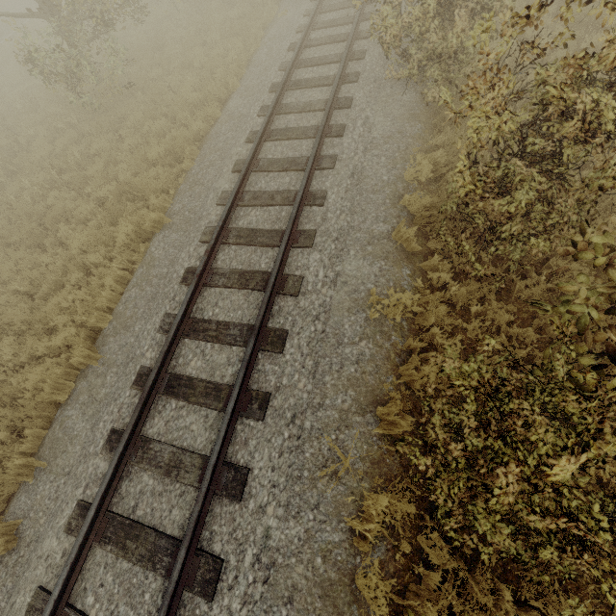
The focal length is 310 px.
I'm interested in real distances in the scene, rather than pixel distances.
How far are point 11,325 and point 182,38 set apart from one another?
530 inches

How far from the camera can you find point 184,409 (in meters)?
4.89

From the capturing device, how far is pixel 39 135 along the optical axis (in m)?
11.3

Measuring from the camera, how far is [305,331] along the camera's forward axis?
504cm

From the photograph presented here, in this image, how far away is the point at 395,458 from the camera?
14.2 ft

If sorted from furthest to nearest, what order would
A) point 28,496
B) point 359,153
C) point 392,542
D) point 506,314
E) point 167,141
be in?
point 167,141
point 359,153
point 28,496
point 506,314
point 392,542

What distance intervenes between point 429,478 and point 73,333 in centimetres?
718

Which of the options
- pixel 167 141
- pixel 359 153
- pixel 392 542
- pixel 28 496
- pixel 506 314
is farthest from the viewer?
pixel 167 141

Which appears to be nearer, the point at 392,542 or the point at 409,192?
the point at 392,542

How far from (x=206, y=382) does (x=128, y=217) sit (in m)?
5.28

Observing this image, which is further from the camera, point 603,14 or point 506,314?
point 603,14

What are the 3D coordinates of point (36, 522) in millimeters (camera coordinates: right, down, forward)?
(-4214, 3319, 4773)

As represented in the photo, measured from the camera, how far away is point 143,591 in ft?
12.8

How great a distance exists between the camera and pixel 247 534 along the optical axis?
3.92m

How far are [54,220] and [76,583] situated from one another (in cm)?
875

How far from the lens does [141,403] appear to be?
485cm

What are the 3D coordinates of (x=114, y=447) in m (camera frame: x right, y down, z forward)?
(-3.03, 2.17, 4.81)

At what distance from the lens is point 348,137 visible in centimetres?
695

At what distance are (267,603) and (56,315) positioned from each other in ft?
23.0

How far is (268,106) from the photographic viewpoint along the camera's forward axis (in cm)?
820

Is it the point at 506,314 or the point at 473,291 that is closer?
the point at 506,314

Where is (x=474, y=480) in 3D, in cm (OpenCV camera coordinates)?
(136, 142, 252)

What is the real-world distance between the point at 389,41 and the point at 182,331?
7122mm
